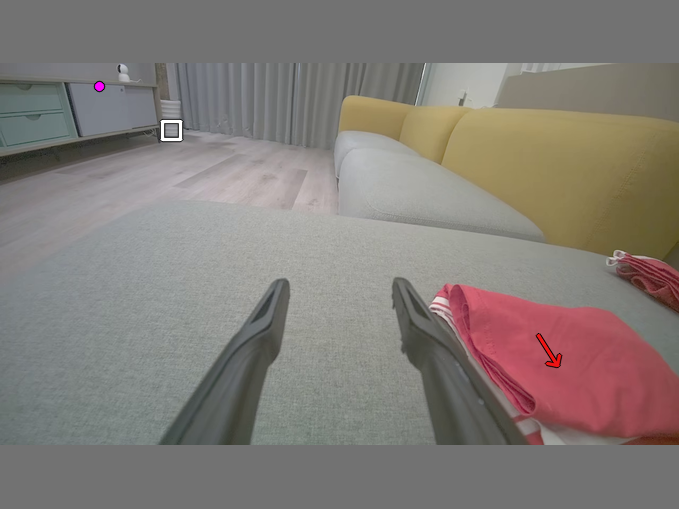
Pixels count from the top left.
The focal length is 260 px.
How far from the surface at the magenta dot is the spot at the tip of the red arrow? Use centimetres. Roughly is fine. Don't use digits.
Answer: two hundred seventy centimetres
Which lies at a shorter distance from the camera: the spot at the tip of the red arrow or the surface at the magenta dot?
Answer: the spot at the tip of the red arrow
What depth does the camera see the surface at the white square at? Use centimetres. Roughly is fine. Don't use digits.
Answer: two hundred seventy-three centimetres
